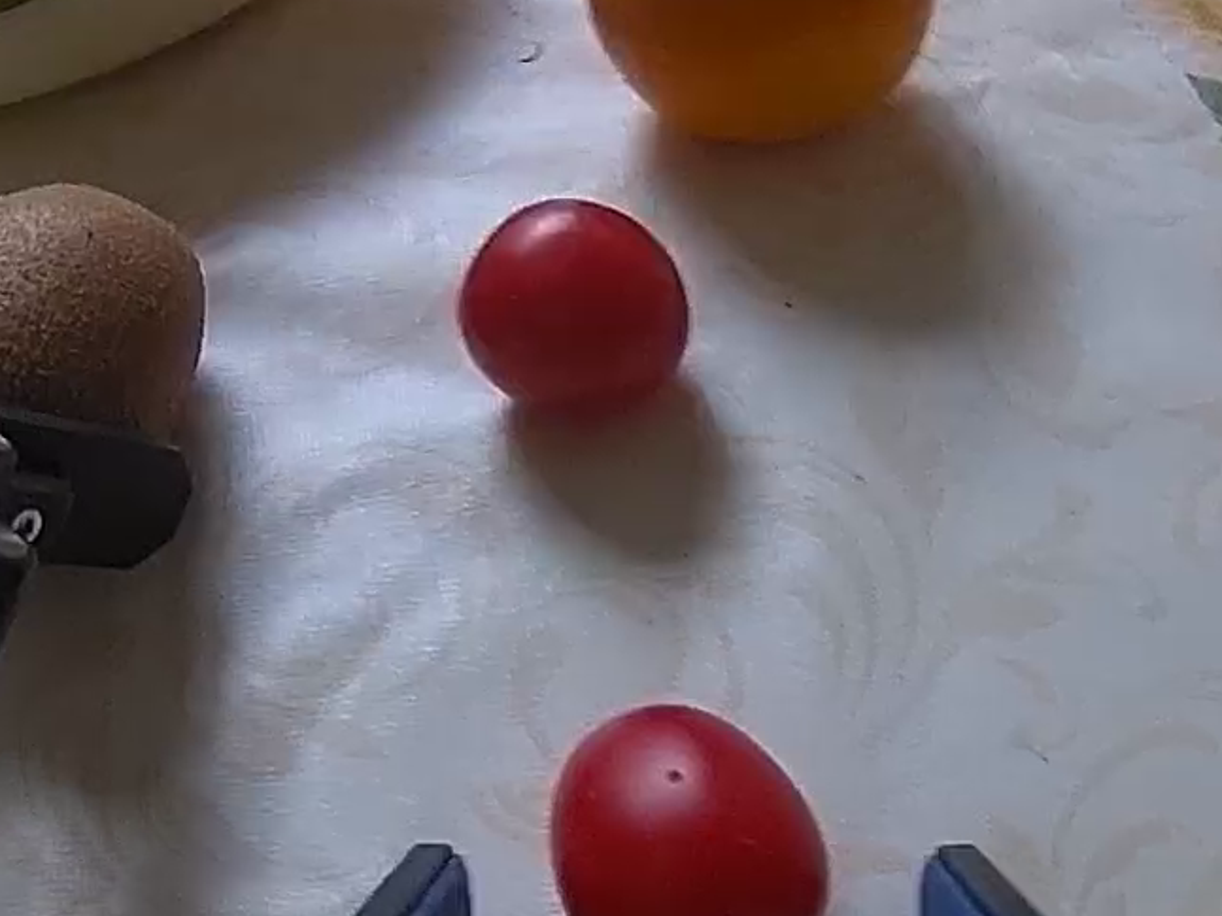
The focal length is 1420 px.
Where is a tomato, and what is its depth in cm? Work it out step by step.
Location: (682, 845)
Endpoints: (565, 908), (800, 791)
Apparent size = sqrt((800 - 565)^2 + (908 - 791)^2) = 263 px
Actual size ≈ 2.6 cm
Distance = focal length * actual size / apparent size = 1420 * 2.6 / 263 = 14.0 cm
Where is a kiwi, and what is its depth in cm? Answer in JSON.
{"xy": [63, 299], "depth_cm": 17.3}
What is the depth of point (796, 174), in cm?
22.8
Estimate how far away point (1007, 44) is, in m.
0.246
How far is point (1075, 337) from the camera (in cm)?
20.8
